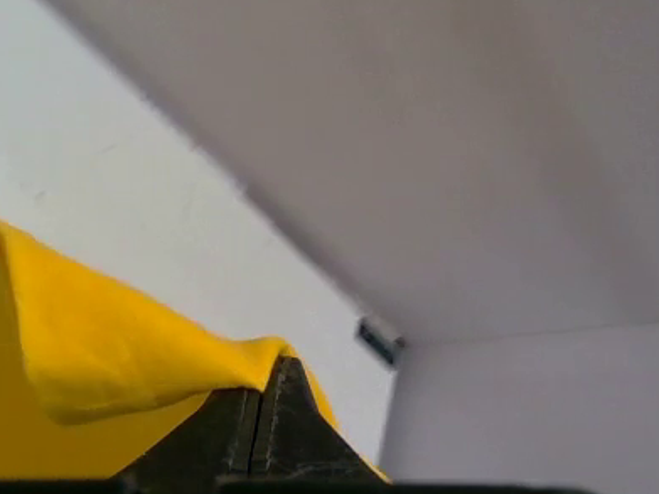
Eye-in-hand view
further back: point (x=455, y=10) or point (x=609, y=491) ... point (x=609, y=491)
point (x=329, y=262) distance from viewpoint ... 90.7 cm
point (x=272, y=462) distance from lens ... 8.4 cm
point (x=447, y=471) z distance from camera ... 90.4 cm
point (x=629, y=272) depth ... 79.1 cm
